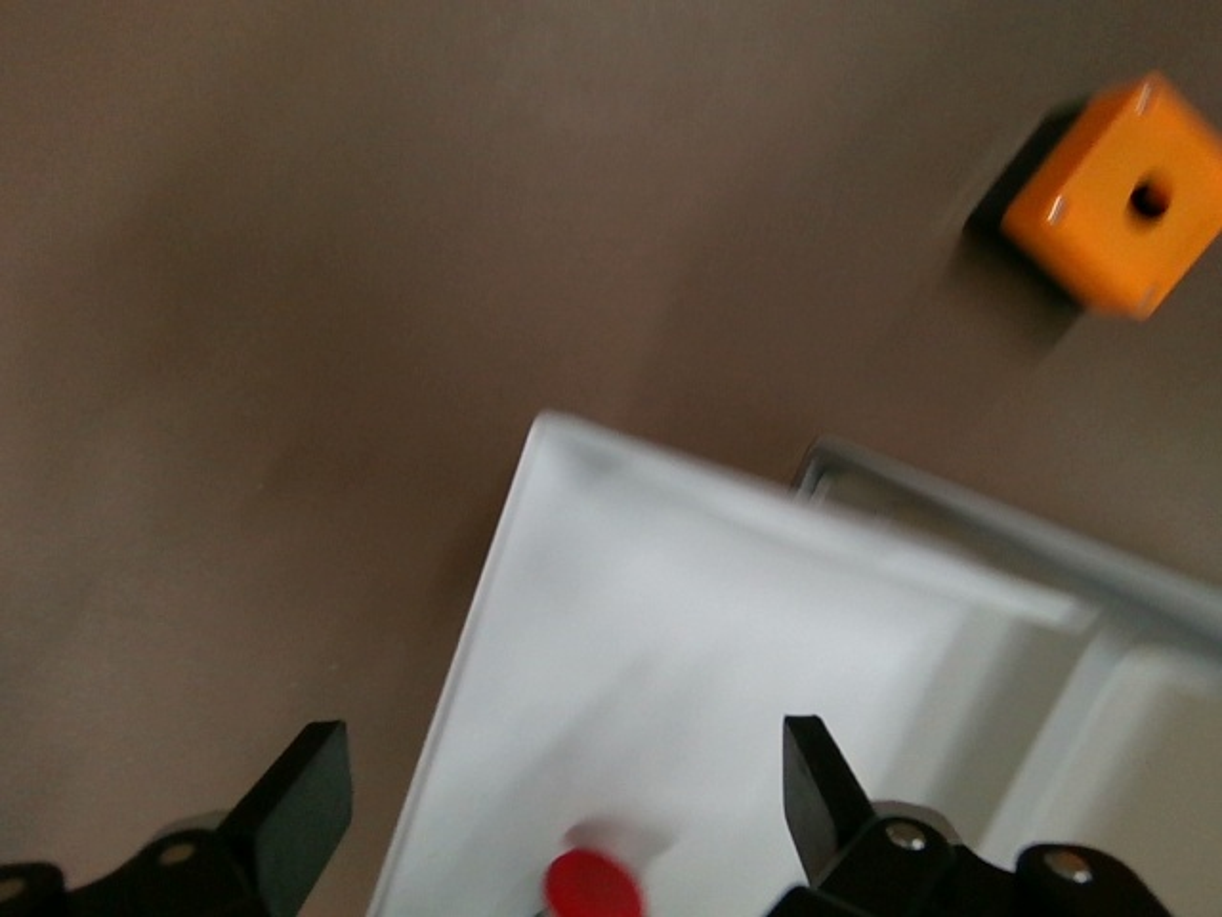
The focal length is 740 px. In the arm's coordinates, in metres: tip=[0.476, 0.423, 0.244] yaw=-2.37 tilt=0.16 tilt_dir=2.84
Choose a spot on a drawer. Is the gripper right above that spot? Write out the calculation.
Drawer: pixel (573, 631)
Going straight down, the gripper lands at: (559, 562)
Gap right in the image: about 0.004 m
Gap up in the image: about -0.026 m
Image right, in the arm's axes = (cos(yaw), sin(yaw)) = (cos(-2.37), sin(-2.37)) = (-0.717, -0.697)
Image up, in the arm's axes = (-sin(yaw), cos(yaw)) = (0.697, -0.717)
Move = gap right * image right + gap up * image up = 0.004 * (-0.717, -0.697) + (-0.026) * (0.697, -0.717) = (-0.021, 0.016) m
Goal = tip + move = (0.476, 0.423) + (-0.021, 0.016) = (0.455, 0.439) m
Distance to move = sqrt((-0.021)^2 + 0.016^2) = 0.026 m
Lined up (within 0.02 m)? 0.026 >= 0.02, so no
